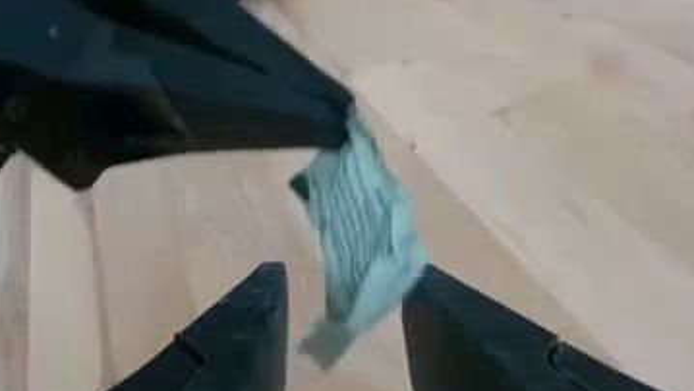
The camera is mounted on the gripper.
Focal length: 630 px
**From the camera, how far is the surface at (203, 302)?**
30.6 centimetres.

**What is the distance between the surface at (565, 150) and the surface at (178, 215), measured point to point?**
21.2 centimetres.

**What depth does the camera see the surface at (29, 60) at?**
12.1 centimetres.

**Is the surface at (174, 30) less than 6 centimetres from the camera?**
No.

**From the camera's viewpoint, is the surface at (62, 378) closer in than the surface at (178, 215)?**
Yes.

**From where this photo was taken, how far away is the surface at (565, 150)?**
31.3 centimetres.

